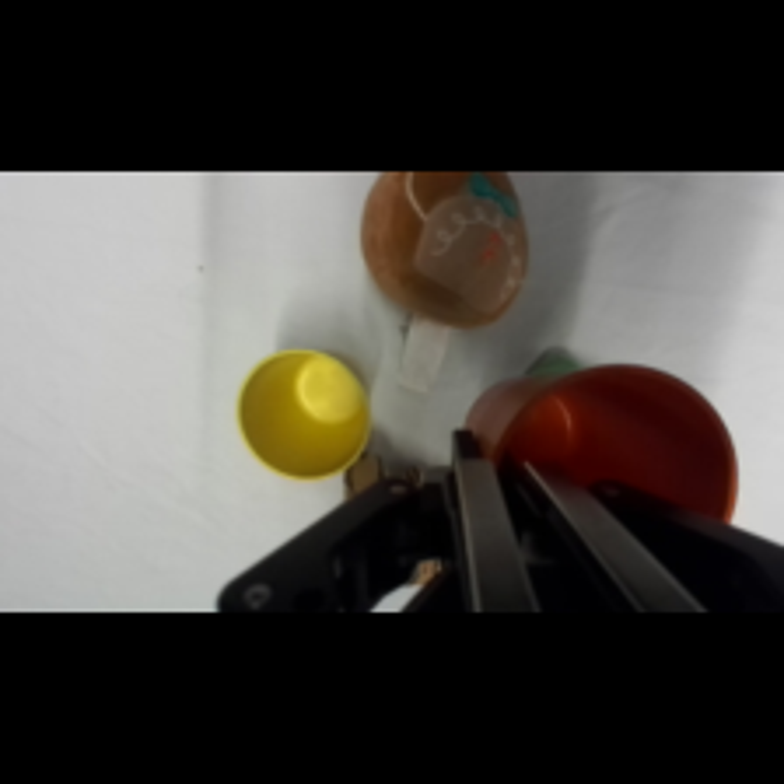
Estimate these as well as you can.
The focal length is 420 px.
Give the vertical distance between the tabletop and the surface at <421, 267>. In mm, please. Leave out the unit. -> 79
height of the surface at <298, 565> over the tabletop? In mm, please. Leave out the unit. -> 235
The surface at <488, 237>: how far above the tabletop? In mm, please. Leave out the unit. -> 76
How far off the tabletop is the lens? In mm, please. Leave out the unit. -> 310
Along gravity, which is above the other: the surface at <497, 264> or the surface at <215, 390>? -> surface at <497, 264>
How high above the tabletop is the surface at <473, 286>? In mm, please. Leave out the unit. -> 74
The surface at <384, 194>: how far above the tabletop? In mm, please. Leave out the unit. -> 68
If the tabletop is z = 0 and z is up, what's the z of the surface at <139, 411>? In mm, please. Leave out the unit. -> 0
